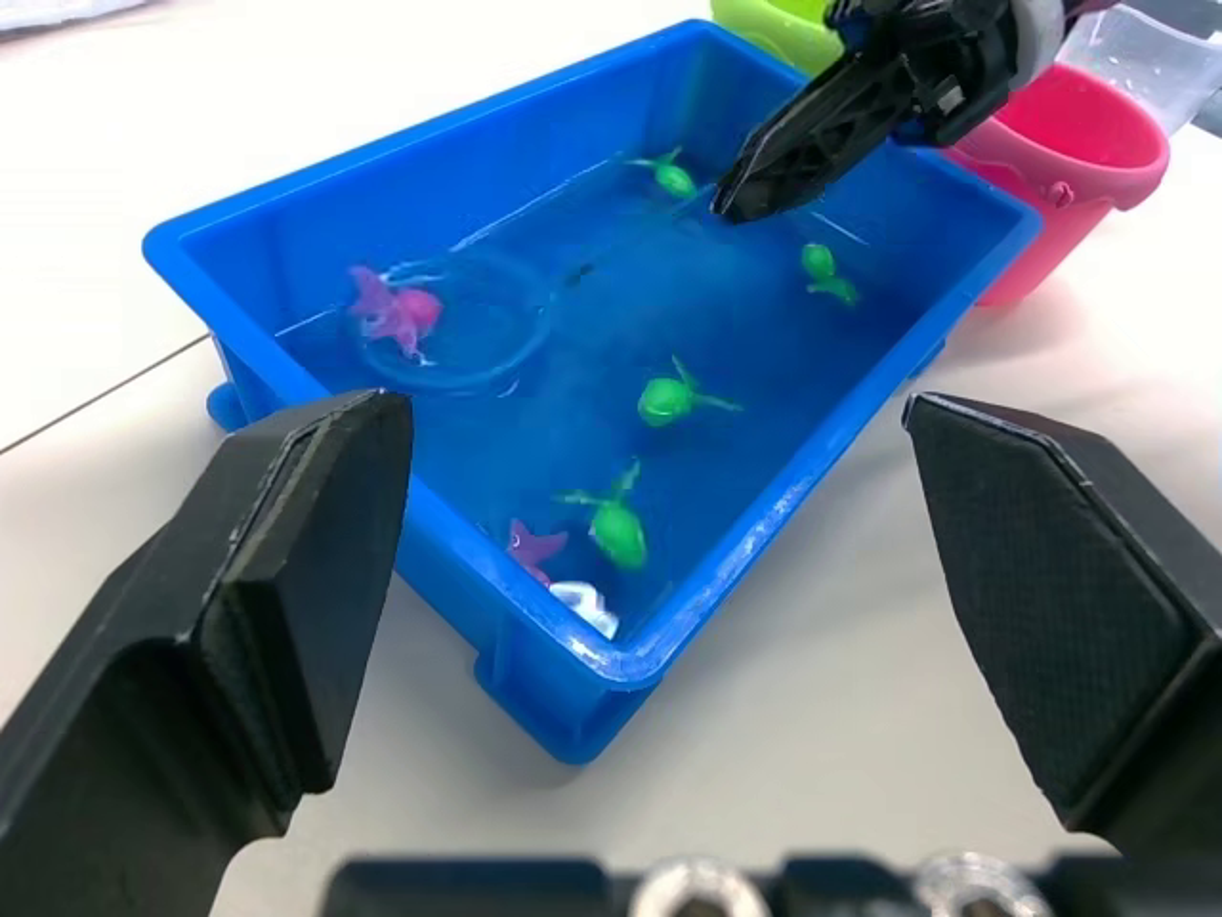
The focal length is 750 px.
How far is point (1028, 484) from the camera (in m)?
0.07
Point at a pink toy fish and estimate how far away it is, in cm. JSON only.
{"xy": [405, 316], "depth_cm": 28.0}
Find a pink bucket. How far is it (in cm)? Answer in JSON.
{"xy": [1028, 153], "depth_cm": 32.5}
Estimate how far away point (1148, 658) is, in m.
0.06
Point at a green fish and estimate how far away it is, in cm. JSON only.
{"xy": [617, 530], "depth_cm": 24.3}
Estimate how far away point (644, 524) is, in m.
0.26
